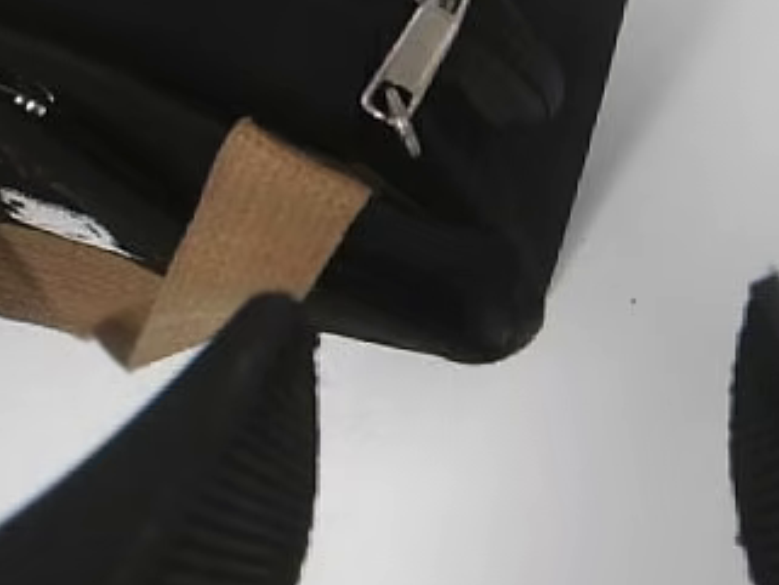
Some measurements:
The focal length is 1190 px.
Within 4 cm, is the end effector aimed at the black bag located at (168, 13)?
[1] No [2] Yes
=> 1
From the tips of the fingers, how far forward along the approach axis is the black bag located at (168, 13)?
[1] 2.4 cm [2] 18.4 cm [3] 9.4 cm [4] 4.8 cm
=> 3
